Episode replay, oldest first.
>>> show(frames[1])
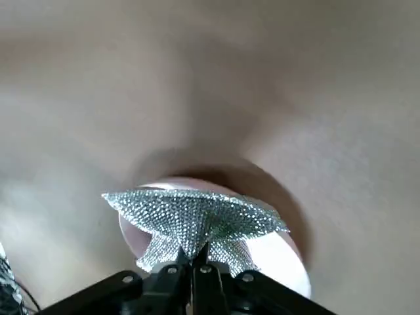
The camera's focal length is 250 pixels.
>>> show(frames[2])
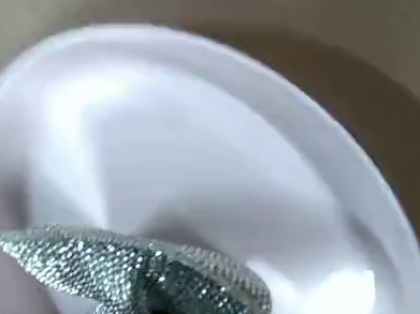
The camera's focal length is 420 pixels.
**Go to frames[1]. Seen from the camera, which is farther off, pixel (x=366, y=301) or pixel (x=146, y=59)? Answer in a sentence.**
Of pixel (x=366, y=301) and pixel (x=146, y=59), the one sitting further away is pixel (x=366, y=301).

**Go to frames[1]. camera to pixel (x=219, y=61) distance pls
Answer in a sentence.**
Measured from the camera, pixel (x=219, y=61) is 154 millimeters away.

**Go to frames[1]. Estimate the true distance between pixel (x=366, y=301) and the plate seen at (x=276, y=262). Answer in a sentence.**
The distance separating pixel (x=366, y=301) and the plate seen at (x=276, y=262) is roughly 84 millimeters.

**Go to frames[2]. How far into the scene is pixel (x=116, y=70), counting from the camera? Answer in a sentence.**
The distance from the camera to pixel (x=116, y=70) is 146 millimeters.

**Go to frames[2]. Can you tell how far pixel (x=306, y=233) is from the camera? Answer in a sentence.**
From the lens, pixel (x=306, y=233) is about 141 millimeters away.

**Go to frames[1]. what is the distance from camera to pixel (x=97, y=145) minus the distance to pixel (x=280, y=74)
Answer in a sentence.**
The depth of pixel (x=97, y=145) exceeds that of pixel (x=280, y=74) by 97 millimeters.

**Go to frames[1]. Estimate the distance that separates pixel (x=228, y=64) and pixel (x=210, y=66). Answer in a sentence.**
The distance of pixel (x=228, y=64) from pixel (x=210, y=66) is about 12 millimeters.

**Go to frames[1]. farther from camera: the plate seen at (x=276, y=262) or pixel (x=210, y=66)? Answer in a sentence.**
From the camera's viewpoint, the farther of the plate seen at (x=276, y=262) and pixel (x=210, y=66) is the plate seen at (x=276, y=262).

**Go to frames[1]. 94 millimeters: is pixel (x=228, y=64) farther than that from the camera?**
yes

